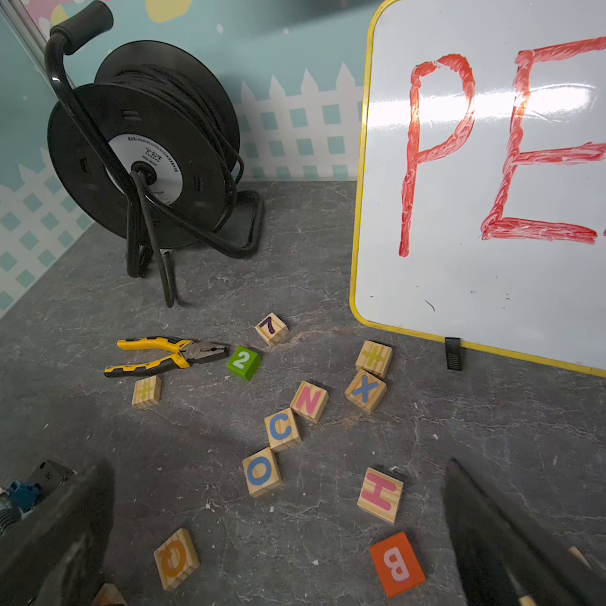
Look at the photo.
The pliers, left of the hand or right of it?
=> left
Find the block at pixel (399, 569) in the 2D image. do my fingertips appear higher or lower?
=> higher
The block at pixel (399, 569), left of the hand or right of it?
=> right
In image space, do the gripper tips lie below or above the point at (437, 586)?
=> above
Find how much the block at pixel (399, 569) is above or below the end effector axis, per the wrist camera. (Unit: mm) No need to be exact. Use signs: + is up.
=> -195
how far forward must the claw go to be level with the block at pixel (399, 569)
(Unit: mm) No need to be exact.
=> 78
